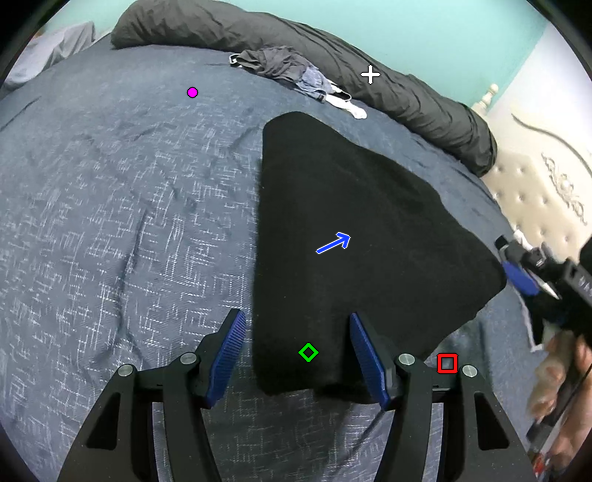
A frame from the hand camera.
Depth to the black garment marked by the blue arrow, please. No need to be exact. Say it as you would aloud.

Fifteen centimetres

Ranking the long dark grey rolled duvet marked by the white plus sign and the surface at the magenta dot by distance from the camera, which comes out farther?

The long dark grey rolled duvet marked by the white plus sign

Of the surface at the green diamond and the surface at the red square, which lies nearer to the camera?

The surface at the green diamond

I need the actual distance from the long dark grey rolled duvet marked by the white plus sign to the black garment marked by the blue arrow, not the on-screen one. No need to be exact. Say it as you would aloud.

Eighty-one centimetres

